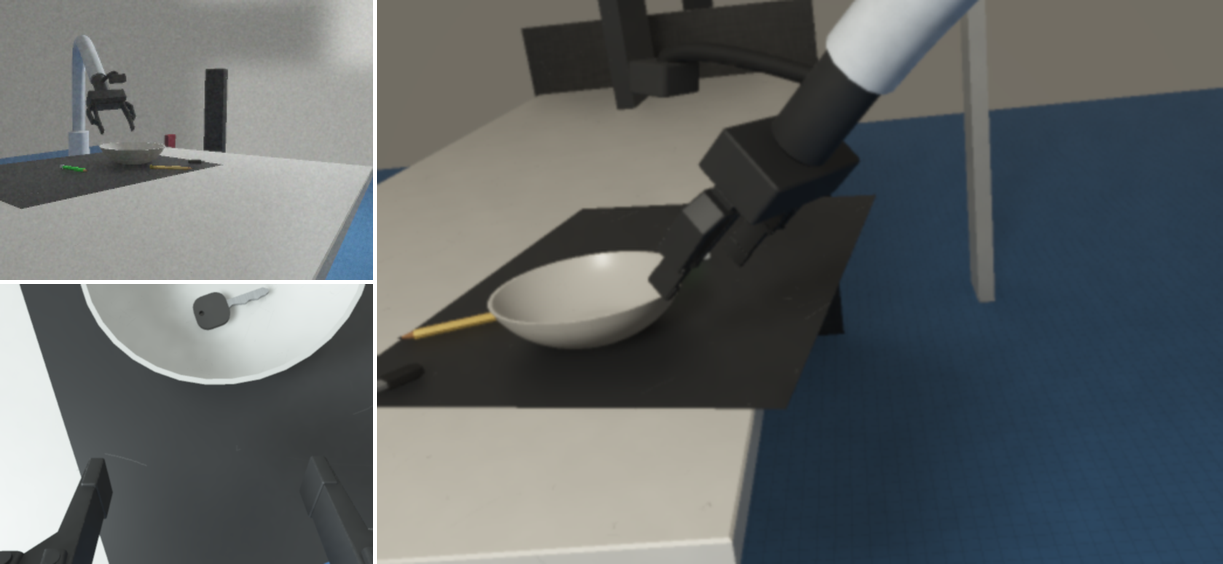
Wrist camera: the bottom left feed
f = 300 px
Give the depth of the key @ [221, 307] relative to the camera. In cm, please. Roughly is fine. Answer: 21cm
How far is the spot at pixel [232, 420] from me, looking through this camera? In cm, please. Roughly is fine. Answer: 21cm
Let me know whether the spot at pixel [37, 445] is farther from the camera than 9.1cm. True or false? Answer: True
